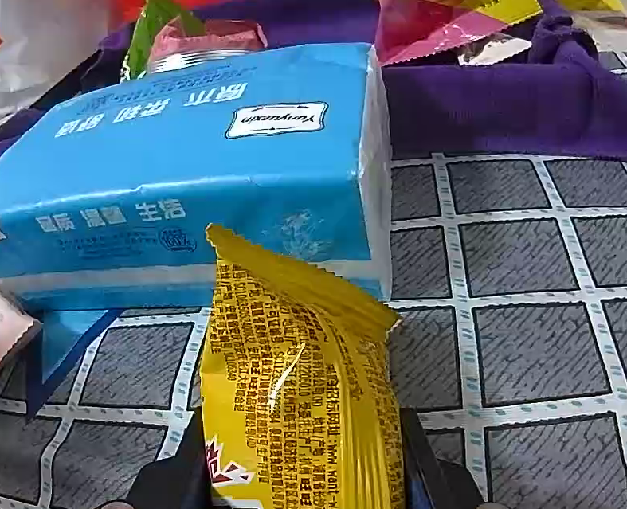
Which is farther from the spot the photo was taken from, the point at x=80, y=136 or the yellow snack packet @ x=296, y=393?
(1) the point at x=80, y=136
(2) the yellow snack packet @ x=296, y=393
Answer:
(1) the point at x=80, y=136
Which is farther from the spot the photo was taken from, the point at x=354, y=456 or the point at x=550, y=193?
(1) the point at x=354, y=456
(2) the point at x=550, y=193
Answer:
(2) the point at x=550, y=193
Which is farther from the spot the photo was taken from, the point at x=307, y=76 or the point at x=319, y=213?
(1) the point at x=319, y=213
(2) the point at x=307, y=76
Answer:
(2) the point at x=307, y=76
